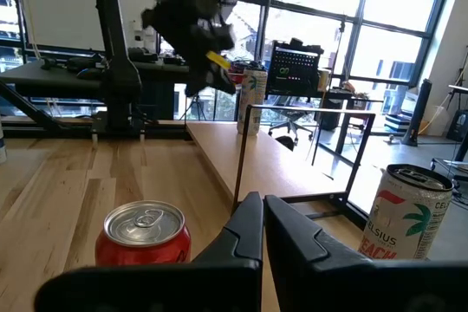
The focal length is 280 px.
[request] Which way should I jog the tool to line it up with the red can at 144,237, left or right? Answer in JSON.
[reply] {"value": "left"}
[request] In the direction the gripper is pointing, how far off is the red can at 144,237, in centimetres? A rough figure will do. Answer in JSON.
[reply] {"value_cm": 5}
